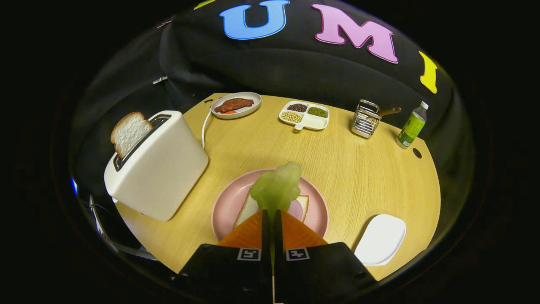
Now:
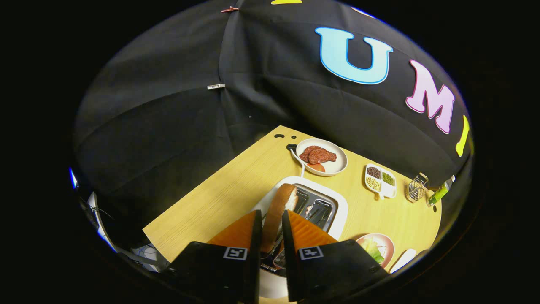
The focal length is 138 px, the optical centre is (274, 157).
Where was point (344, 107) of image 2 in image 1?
[256, 60]
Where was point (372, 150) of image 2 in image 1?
[303, 92]
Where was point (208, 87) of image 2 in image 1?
[153, 82]
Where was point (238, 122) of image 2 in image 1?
[184, 102]
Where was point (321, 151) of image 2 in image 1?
[235, 100]
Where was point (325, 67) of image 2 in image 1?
[229, 37]
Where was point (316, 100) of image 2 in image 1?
[233, 63]
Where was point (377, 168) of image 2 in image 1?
[304, 104]
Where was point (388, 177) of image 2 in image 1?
[319, 110]
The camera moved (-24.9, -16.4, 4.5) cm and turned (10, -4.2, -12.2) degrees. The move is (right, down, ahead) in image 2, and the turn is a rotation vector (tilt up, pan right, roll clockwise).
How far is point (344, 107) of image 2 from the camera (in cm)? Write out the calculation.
In image 1: (256, 60)
Lens distortion: too large to triangulate
Depth by eye ≈ 51.4 cm
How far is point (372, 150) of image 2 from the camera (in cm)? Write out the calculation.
In image 1: (303, 92)
Lens distortion: too large to triangulate
Depth by eye ≈ 54.9 cm
